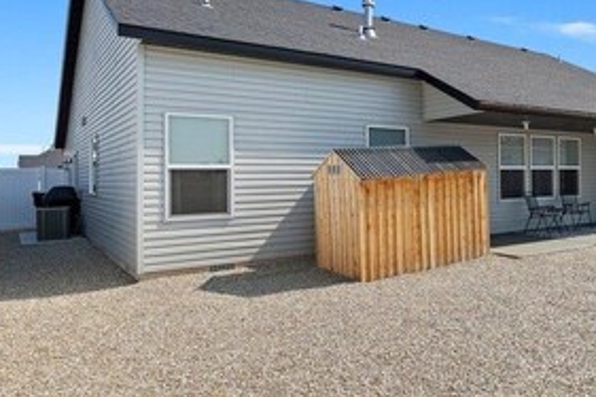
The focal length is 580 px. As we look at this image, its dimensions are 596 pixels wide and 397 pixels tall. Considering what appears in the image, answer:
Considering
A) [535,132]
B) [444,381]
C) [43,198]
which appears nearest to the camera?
[444,381]

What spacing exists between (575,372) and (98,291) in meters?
6.69

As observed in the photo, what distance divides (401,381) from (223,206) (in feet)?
19.3

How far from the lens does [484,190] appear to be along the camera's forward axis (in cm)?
1006

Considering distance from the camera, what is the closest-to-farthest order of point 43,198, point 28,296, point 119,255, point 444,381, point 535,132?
point 444,381 < point 28,296 < point 119,255 < point 535,132 < point 43,198

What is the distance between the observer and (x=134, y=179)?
9.71m

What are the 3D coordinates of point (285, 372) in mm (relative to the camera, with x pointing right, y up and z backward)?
(-49, -1400, -4963)

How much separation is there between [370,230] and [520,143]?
6.21 metres

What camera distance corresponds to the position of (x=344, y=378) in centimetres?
469

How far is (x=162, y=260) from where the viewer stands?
31.4 ft

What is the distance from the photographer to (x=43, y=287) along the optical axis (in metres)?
9.60

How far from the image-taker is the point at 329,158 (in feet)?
31.4

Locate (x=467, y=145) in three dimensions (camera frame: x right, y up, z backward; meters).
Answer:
(3.71, 1.16, -12.24)

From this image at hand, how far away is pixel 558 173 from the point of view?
45.1 ft

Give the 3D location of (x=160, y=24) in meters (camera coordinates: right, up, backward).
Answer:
(-1.90, 2.59, -9.35)

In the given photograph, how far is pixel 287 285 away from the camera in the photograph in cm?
864

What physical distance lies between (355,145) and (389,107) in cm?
110

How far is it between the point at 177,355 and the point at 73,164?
14.0 m

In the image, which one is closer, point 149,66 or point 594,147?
point 149,66

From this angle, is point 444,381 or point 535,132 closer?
point 444,381

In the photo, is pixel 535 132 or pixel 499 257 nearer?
pixel 499 257

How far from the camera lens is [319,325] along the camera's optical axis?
20.9 ft

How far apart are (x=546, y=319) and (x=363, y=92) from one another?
623cm
